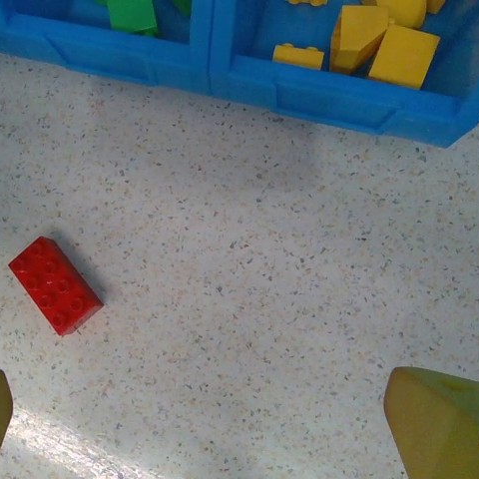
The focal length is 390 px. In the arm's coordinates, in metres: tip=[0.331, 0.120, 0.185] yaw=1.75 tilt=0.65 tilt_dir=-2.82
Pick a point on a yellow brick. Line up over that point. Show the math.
Yellow brick: pixel (403, 59)
Where the gripper would land: (225, 342)
Gap right in the picture: about 0.118 m
Gap up in the picture: about 0.172 m
Picture right, in the arm's axes = (cos(yaw), sin(yaw)) = (cos(1.75), sin(1.75)) = (-0.178, 0.984)
Picture up, in the arm's axes = (-sin(yaw), cos(yaw)) = (-0.984, -0.178)
Move = gap right * picture right + gap up * picture up = 0.118 * (-0.178, 0.984) + 0.172 * (-0.984, -0.178) = (-0.190, 0.085) m
Target = tip + move = (0.331, 0.120) + (-0.190, 0.085) = (0.141, 0.205) m
Distance to move = sqrt((-0.190)^2 + 0.085^2) = 0.208 m
Lined up before moving (within 0.02 m)? 0.208 >= 0.02, so no
